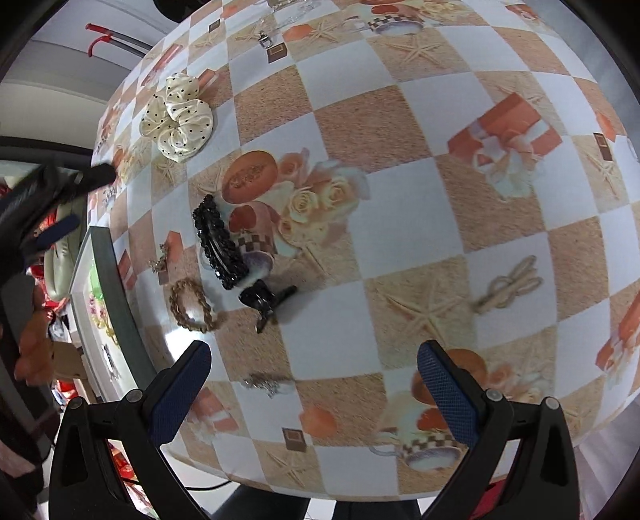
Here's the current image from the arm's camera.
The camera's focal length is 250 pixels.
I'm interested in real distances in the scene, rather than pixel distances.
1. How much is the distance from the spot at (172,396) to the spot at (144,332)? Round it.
10 inches
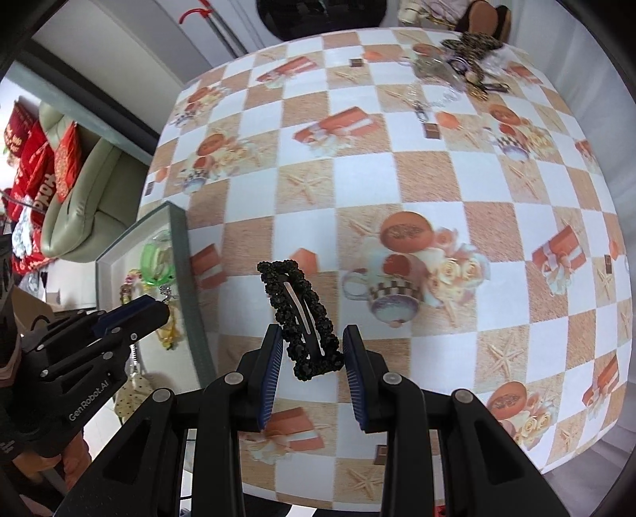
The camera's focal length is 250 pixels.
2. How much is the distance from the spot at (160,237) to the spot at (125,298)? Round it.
5 inches
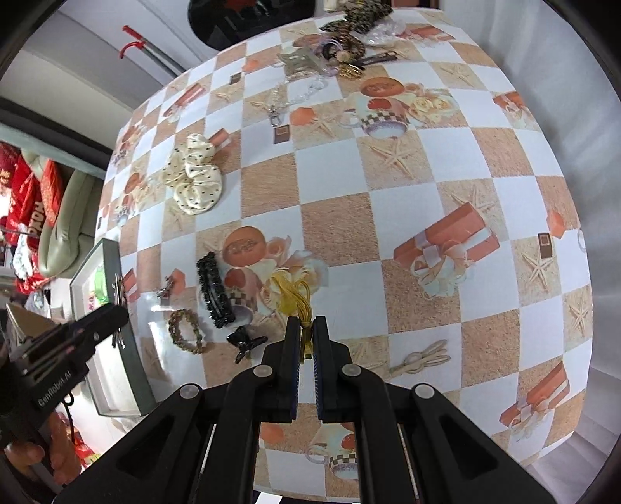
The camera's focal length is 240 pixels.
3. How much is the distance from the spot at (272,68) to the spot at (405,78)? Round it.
8 inches
